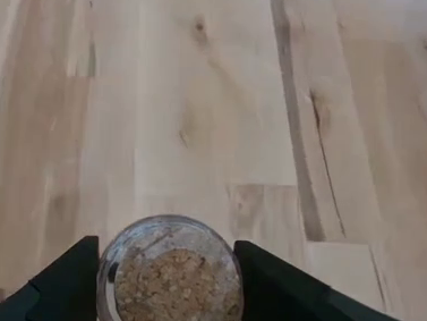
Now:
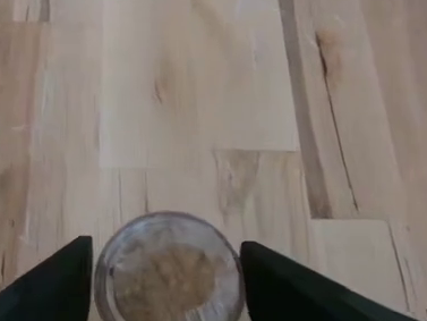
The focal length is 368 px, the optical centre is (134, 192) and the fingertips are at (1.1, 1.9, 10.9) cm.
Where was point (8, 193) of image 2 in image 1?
[61, 214]
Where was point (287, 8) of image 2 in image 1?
[286, 70]
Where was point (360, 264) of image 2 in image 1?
[347, 280]
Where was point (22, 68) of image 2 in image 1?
[73, 114]
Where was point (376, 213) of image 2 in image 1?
[360, 239]
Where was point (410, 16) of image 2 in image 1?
[388, 78]
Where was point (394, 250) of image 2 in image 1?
[375, 269]
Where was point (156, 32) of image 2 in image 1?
[181, 87]
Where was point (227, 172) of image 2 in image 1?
[237, 202]
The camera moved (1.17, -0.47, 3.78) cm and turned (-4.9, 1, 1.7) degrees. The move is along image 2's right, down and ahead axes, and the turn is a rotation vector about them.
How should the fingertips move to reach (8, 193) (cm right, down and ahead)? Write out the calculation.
Match in image 1: (61, 214)
Lens distortion: small
With the camera's turn undone = (61, 214) rotated by (4.9, -1, -1.7) degrees = (55, 185)
Shift in x = 55 − 8 = 47 px
Pixels from centre = 55 − 134 = -79 px
Depth = (focal length × move right − pixels from centre × move ahead) ÷ shift = (368 × 1.17 − (-79) × 3.78) ÷ 47 = (430.56 − (-298.62)) ÷ 47 = 729.18 ÷ 47 = 15.5 cm
Right of the camera = (x − centre x) × depth ÷ focal length = (8 − 134) × 15.5 ÷ 368 = -5.3 cm
Down from the camera = (y − centre y) × depth ÷ focal length = (193 − 192) × 15.5 ÷ 368 = 0.0 cm
Offset = (right, down, depth) − fingertips = (-5.3, 0.0, 15.5) − (1.1, 1.9, 10.9) = (-6.4, -1.9, 4.6) cm
Would the fingertips close on that exact spot? no
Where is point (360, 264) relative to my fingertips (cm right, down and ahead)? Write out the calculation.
Match in image 1: (347, 280)
Lens distortion: small
With the camera's turn undone = (347, 280) rotated by (4.9, -1, -1.7) degrees = (337, 241)
Shift in x = 337 − 360 = -23 px
Pixels from centre = 337 − 134 = 203 px
Depth = (focal length × move right − pixels from centre × move ahead) ÷ shift = (368 × 1.17 − 203 × 3.78) ÷ (-23) = (430.56 − 767.34) ÷ (-23) = -336.78 ÷ (-23) = 14.6 cm
Right of the camera = (x − centre x) × depth ÷ focal length = (360 − 134) × 14.6 ÷ 368 = 9.0 cm
Down from the camera = (y − centre y) × depth ÷ focal length = (264 − 192) × 14.6 ÷ 368 = 2.9 cm
Offset = (right, down, depth) − fingertips = (9.0, 2.9, 14.6) − (1.1, 1.9, 10.9) = (7.9, 1.0, 3.7) cm
Would the fingertips close on that exact spot? no
